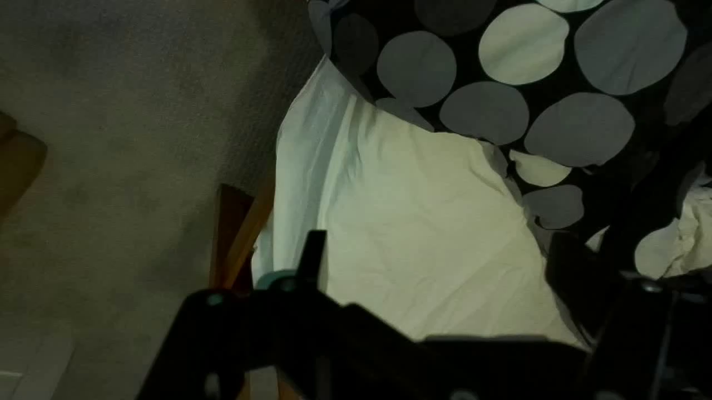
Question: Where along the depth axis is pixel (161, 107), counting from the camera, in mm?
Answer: approx. 1162 millimetres

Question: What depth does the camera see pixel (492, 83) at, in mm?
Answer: approx. 499 millimetres

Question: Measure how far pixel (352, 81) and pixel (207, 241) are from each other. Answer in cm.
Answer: approx. 103.2 centimetres

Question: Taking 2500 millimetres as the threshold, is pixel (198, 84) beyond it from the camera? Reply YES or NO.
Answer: NO

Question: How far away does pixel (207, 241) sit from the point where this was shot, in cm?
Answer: approx. 139.6 centimetres

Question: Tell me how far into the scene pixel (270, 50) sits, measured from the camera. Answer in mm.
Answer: approx. 1164 millimetres

